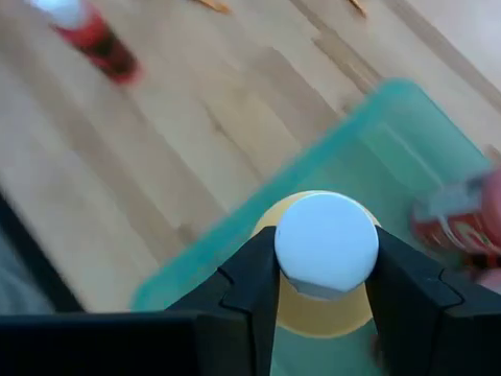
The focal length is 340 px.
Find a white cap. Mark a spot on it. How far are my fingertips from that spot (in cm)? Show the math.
Where the fingertips would meet: pixel (328, 243), depth ≈ 10.9 cm
White cap: pixel (326, 238), depth ≈ 8.8 cm
Forward = object depth − fingertip depth = 8.8 − 10.9 = -2.1 cm
Right of the fingertips ≈ -0.3 cm
Down from the fingertips ≈ -0.5 cm
Distance = √(forward² + right² + down²) = √((-2.1)² + (-0.3)² + (-0.5)²) = 2.2 cm
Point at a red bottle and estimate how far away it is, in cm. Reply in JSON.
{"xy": [80, 25], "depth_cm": 24.4}
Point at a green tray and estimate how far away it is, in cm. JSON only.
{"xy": [396, 151], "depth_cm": 30.6}
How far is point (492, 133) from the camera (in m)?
0.309
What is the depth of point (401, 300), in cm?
7.6
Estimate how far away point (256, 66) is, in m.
0.322
